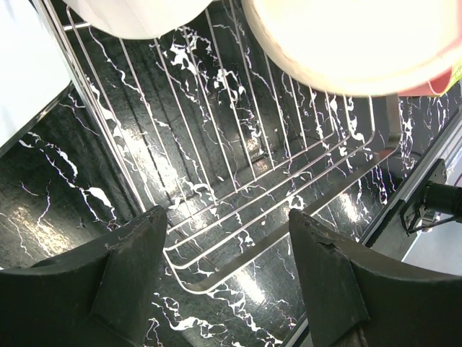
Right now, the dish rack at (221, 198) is 7.6 in from the gripper tips.
